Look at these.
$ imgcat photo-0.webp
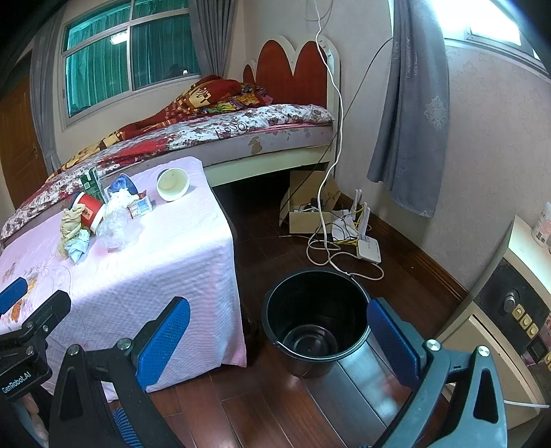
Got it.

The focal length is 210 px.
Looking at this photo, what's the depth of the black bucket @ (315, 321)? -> The camera is 61.2 centimetres from the black bucket @ (315, 321).
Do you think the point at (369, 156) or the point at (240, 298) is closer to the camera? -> The point at (240, 298) is closer to the camera.
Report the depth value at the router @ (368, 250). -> It's about 85.3 centimetres away.
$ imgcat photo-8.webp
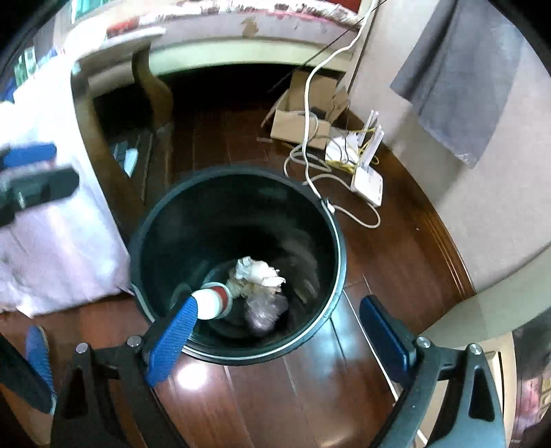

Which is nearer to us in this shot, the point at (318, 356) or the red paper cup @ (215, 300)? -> The nearer one is the red paper cup @ (215, 300).
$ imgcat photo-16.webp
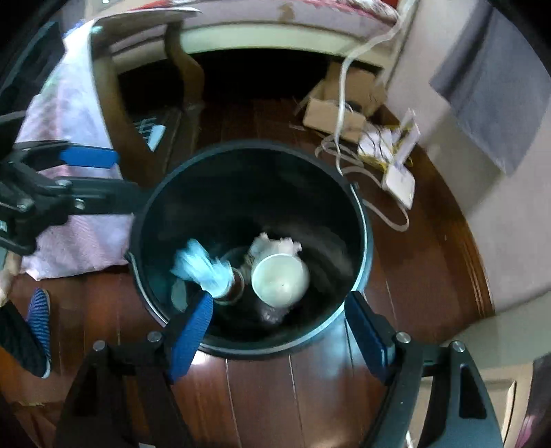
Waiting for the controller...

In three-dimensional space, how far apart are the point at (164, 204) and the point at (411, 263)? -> Around 54.6 centimetres.
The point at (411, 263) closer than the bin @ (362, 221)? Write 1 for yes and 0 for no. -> 0
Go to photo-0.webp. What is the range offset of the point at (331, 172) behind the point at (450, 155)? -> Roughly 61.6 centimetres farther from the camera.
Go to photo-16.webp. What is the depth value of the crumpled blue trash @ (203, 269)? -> 27.5 centimetres.
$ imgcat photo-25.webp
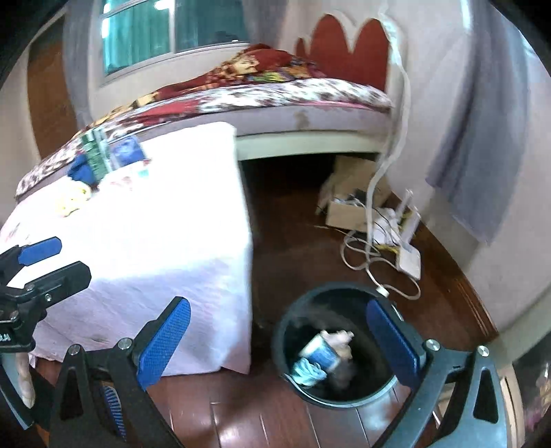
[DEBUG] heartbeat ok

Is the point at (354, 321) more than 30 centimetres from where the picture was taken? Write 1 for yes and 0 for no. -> 1
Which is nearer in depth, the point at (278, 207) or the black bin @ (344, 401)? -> It's the black bin @ (344, 401).
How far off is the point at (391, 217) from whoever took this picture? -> The depth is 85.9 centimetres.
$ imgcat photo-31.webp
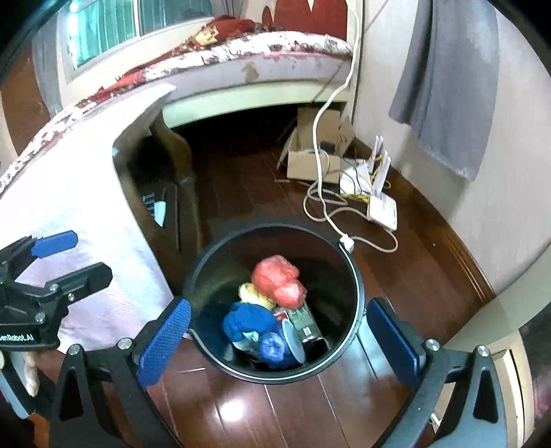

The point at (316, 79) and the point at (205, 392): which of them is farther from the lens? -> The point at (316, 79), by depth.
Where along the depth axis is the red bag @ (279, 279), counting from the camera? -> Roughly 36.1 centimetres from the viewpoint.
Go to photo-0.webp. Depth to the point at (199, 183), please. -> I'd estimate 47.0 centimetres.
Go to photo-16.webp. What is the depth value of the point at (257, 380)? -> Around 32.6 centimetres.
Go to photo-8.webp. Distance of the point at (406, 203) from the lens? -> Somewhere near 63.1 centimetres.
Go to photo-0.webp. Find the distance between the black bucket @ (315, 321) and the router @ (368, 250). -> About 41.8 centimetres apart.
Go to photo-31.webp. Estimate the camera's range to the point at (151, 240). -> Roughly 25.3 centimetres.
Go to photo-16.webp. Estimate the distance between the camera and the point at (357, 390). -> Roughly 32.3 centimetres from the viewpoint.
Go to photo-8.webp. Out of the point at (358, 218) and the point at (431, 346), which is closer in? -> The point at (431, 346).
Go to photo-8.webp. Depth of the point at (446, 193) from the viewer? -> Its depth is about 48.9 centimetres.
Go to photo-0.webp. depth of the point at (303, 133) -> Roughly 91.5 centimetres from the viewpoint.
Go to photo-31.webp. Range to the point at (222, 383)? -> Depth: 38.2 centimetres.
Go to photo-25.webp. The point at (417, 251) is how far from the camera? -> Estimated at 72.6 centimetres.
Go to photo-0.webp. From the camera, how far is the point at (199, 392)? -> 46.6 centimetres from the camera.
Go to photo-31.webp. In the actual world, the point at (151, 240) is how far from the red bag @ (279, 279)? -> Estimated: 21.6 centimetres.
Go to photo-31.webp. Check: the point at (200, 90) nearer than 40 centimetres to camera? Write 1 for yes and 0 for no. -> 0
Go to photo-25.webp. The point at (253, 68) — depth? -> Roughly 108.6 centimetres.
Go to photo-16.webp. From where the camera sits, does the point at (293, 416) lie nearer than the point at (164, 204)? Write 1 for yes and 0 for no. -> 0
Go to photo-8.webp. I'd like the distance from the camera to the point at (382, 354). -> 7.7 centimetres from the camera.
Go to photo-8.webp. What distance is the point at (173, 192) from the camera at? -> About 24.4 centimetres from the camera.
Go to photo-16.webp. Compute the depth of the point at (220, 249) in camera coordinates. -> Roughly 38.8 centimetres from the viewpoint.
